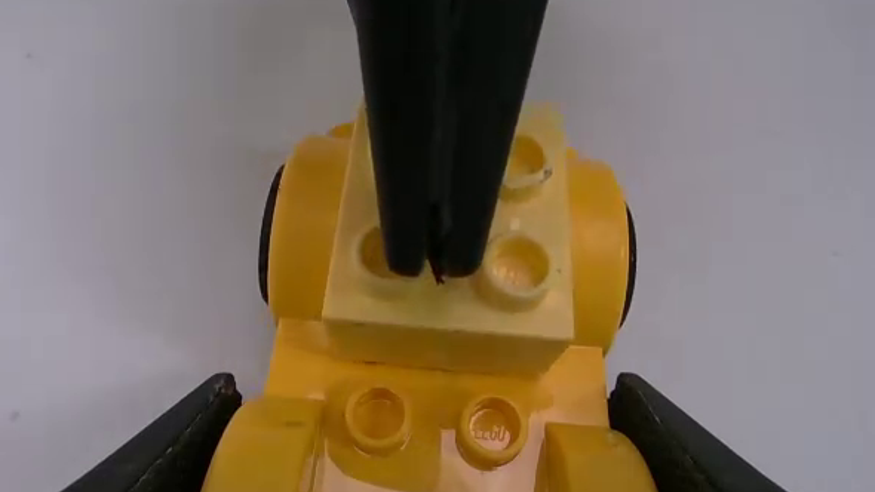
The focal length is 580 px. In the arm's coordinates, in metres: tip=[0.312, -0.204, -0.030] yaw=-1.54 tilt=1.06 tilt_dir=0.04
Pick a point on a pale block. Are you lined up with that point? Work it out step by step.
Pale block: at (448, 347)
Spot straight below the gripper: (415, 409)
Gap right in the image ≈ 0.005 m
Gap up in the image ≈ 0.002 m
Image right, in the arm's axes = (cos(yaw), sin(yaw)) = (cos(-1.54), sin(-1.54)) = (0.031, -1.000)
Image up, in the arm's axes = (-sin(yaw), cos(yaw)) = (1.000, 0.031)
Move = gap right × image right + gap up × image up = 0.005 × (0.031, -1.000) + 0.002 × (1.000, 0.031) = (0.002, -0.005) m
Goal = tip + move = (0.312, -0.204) + (0.002, -0.005) = (0.314, -0.209) m
Distance to move = √(0.002² + (-0.005)²) = 0.005 m
Lined up (within 0.02 m)? 0.005 < 0.02, so yes
